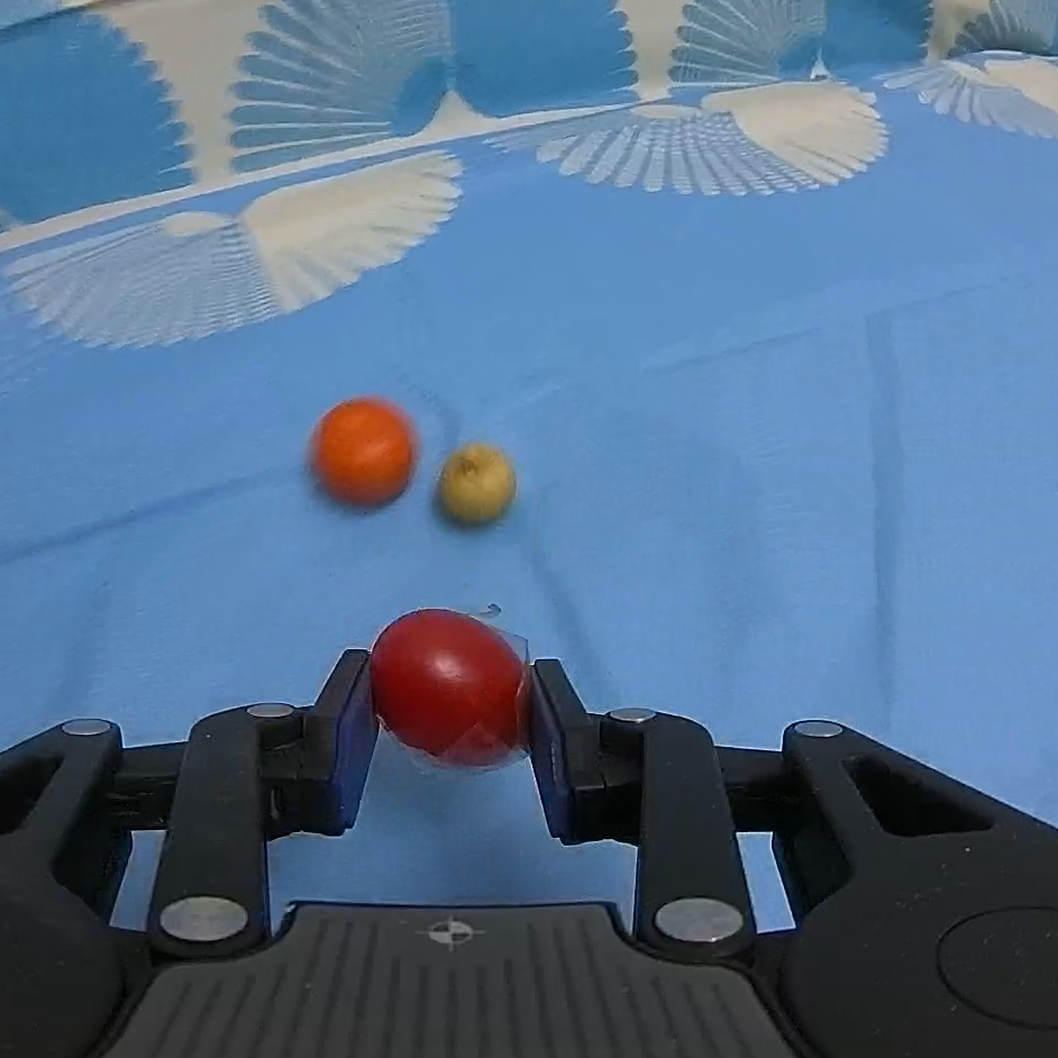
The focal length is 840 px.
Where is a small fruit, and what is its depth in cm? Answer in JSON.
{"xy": [475, 485], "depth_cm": 26.5}
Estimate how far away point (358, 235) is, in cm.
42.7
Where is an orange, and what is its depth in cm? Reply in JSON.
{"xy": [363, 448], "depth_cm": 27.6}
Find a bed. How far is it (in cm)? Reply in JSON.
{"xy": [911, 457], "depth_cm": 26.6}
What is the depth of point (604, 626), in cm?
23.6
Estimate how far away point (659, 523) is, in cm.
26.2
